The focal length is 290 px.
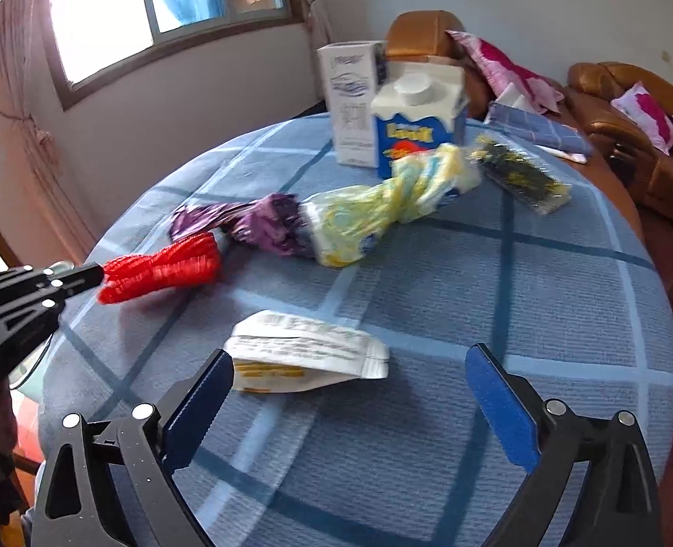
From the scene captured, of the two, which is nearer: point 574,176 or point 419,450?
point 419,450

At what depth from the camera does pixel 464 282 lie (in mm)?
177

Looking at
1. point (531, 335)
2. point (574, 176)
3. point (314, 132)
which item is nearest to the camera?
point (531, 335)

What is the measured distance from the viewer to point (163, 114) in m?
1.11

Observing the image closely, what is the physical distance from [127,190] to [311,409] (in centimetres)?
143.2

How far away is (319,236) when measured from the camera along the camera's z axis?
172mm

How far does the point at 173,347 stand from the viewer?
0.18 m

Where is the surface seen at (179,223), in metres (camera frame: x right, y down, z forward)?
(-0.136, -0.042, 0.226)

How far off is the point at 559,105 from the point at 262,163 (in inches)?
73.72

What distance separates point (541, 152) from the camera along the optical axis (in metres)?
0.27

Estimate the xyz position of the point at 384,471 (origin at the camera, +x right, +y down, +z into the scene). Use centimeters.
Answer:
(2.1, 9.2, 11.2)

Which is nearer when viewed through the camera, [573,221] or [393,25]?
[573,221]

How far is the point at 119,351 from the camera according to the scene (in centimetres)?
17.5

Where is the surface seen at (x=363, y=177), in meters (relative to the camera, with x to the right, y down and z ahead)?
(0.026, -0.095, 0.280)

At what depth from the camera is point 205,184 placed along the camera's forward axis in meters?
0.32

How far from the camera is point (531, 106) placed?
2.878 feet

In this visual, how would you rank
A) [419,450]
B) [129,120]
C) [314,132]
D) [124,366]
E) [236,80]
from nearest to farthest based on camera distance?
1. [419,450]
2. [124,366]
3. [314,132]
4. [129,120]
5. [236,80]

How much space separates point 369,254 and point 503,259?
98 millimetres

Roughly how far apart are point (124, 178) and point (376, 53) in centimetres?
135.5

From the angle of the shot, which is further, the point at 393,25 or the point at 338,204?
the point at 393,25

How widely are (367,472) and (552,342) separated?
12.5cm

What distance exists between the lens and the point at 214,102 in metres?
1.36

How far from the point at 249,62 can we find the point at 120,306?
1873 mm
